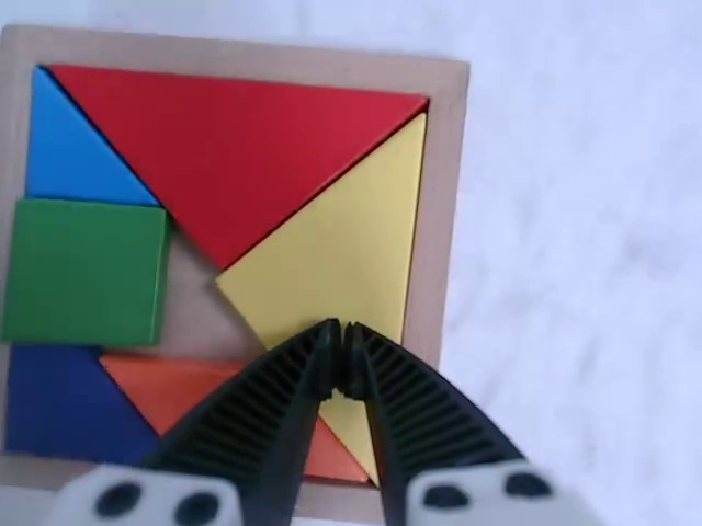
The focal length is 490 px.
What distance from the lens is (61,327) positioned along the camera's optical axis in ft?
0.405

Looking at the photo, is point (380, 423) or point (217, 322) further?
point (217, 322)

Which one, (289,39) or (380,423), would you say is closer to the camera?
(380,423)

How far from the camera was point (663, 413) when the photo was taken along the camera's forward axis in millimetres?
133

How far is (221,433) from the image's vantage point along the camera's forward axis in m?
0.090

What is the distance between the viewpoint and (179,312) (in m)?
0.130

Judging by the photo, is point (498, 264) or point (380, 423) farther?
point (498, 264)

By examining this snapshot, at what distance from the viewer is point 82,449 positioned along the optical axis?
128 mm

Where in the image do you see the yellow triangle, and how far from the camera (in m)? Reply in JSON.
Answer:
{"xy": [341, 247], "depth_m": 0.126}

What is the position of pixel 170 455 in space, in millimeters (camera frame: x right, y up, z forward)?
(-33, -33, 85)

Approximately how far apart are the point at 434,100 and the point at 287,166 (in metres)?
0.041

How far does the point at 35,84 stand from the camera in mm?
125

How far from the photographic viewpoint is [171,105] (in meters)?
0.125

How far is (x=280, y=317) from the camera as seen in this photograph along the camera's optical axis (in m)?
0.127

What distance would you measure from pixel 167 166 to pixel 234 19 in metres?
0.043

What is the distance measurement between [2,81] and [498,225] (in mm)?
135

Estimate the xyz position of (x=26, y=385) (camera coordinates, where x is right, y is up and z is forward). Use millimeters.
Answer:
(-86, -31, 127)

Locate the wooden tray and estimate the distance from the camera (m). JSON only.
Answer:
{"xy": [450, 196], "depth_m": 0.128}

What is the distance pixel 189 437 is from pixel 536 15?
0.131 meters
